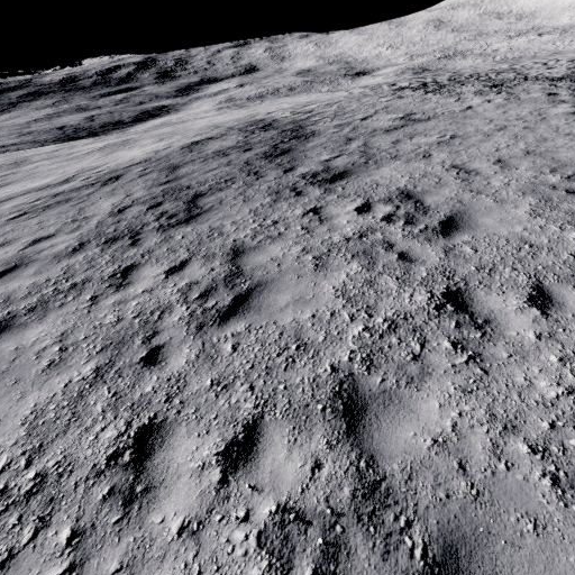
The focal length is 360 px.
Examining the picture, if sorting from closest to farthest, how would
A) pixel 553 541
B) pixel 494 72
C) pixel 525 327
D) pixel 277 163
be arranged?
1. pixel 553 541
2. pixel 525 327
3. pixel 277 163
4. pixel 494 72

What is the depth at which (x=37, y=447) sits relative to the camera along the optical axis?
395 cm

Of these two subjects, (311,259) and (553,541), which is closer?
(553,541)

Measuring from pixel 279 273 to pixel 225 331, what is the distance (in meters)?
1.53

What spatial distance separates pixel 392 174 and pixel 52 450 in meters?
8.92

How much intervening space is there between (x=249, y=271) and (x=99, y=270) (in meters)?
3.23

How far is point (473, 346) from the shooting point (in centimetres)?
410

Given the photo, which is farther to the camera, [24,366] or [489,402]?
[24,366]

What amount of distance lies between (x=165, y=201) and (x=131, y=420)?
759cm

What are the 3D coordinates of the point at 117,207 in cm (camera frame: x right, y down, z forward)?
(-493, -236, 1053)

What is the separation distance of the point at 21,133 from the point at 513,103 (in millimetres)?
96165

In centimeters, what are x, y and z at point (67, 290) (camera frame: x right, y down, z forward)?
(-403, 3, 676)

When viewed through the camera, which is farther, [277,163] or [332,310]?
[277,163]

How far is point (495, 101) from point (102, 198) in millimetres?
16958

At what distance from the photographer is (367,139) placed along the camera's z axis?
13021mm

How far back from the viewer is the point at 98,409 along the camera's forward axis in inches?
167

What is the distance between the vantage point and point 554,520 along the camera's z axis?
264 cm

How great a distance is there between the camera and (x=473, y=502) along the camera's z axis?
282 cm

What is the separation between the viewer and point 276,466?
131 inches

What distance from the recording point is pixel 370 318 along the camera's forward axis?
4.78 m

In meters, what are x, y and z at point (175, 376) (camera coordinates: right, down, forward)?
(-1.35, 1.08, 4.47)

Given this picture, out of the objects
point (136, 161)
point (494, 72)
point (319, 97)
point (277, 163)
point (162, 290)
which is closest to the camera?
point (162, 290)

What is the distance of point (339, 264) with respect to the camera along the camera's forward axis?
6014mm
